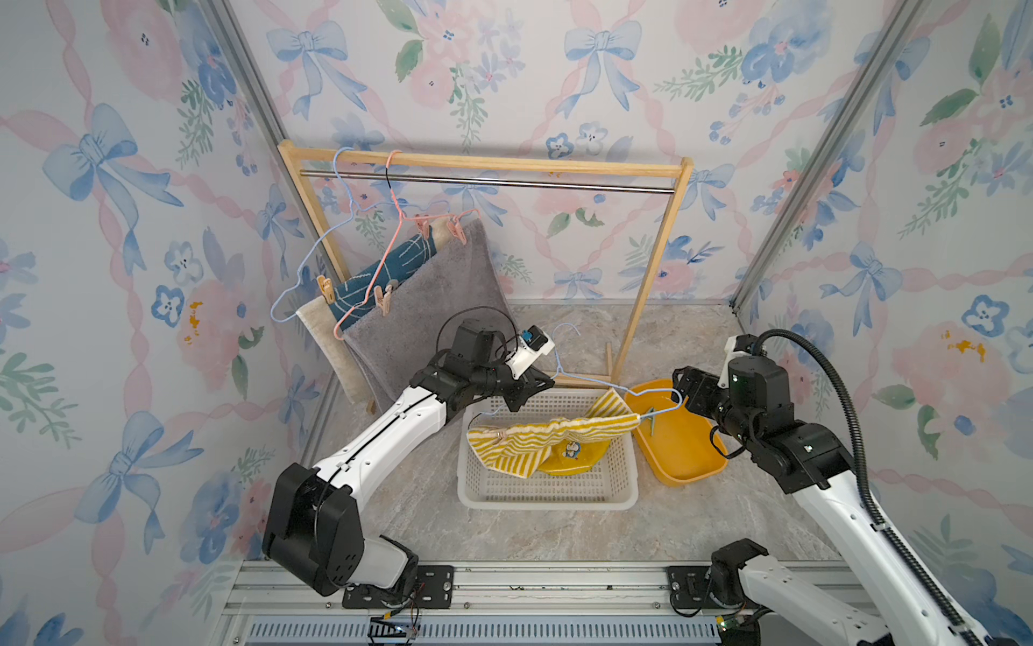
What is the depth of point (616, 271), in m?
1.18
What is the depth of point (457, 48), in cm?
77.2
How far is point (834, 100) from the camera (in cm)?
82.9
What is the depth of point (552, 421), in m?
0.73
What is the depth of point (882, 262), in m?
0.77
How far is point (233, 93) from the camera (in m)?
0.76
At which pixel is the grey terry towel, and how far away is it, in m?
(460, 285), 0.850 m
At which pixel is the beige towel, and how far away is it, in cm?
(319, 318), 71.3 cm
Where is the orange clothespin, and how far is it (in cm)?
(325, 285), 66.6 cm
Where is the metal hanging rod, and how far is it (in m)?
(318, 173), 0.632 m
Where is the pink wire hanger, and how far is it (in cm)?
(367, 300), 65.5 cm
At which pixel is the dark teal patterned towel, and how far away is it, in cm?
(353, 295), 73.1 cm
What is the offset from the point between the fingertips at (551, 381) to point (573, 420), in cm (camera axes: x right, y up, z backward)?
3.4, -6.2, 6.3
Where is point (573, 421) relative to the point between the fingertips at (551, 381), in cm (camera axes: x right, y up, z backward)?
3.5, -6.4, 6.4
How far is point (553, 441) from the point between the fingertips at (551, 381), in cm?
11.1
